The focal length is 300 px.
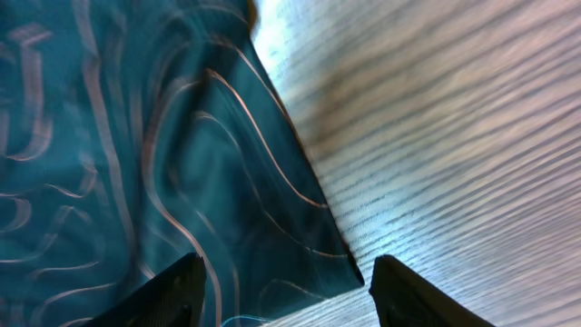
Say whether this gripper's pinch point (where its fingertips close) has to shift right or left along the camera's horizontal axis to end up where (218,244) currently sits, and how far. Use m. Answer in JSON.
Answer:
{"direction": "left", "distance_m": 0.036}

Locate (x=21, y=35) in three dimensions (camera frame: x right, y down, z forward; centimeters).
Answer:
(-11.5, -5.5, 12.7)

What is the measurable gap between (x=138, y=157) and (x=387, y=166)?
118mm

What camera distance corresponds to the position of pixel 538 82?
0.391 ft

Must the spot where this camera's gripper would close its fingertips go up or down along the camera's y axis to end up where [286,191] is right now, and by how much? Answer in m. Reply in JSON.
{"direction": "up", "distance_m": 0.021}

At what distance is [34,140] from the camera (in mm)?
141

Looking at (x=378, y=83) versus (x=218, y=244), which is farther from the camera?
(x=218, y=244)

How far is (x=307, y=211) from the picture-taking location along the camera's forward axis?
14.5 centimetres

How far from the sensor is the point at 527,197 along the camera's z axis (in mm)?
135

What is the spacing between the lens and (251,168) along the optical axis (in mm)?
139

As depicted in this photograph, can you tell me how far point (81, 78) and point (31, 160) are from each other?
0.053 m

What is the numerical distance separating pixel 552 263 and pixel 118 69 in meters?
0.226

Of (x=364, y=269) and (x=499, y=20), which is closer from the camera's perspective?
(x=499, y=20)

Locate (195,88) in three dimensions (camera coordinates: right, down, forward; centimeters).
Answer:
(-4.0, -3.2, 12.9)

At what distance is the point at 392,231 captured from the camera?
0.145 meters

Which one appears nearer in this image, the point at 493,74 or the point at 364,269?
the point at 493,74

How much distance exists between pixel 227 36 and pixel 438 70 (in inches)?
3.46

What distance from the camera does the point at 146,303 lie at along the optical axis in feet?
0.200

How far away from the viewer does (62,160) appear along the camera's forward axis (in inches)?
5.68

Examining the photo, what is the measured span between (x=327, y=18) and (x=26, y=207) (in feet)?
0.583

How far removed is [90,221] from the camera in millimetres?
155

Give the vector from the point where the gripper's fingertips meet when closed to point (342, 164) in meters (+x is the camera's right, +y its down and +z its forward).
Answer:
(0.025, -0.034, 0.041)

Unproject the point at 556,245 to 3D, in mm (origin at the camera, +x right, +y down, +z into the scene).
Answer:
(131, 41, 142)

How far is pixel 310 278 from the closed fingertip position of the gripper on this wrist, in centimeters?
6.9

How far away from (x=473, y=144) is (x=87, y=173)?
18.3 cm
